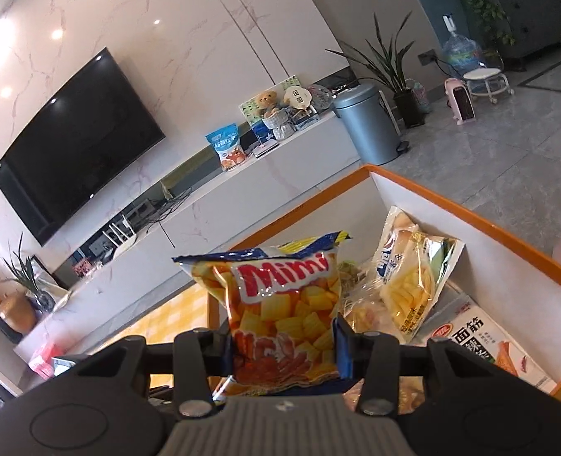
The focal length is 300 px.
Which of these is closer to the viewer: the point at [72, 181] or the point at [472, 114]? Looks like the point at [472, 114].
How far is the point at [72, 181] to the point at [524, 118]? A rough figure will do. They're about 2.5 meters apart.
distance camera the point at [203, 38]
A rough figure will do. Around 1.5 meters.
